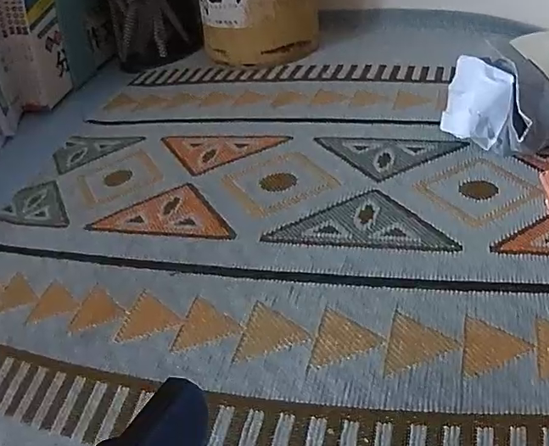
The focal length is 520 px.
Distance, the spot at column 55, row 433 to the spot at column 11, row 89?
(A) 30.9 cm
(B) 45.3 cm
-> A
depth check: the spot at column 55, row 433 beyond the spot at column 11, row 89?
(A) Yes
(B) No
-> B
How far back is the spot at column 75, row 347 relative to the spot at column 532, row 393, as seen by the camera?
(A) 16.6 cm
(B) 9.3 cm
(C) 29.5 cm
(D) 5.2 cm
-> D
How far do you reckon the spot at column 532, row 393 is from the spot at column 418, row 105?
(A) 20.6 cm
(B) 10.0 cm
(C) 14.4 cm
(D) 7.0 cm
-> A
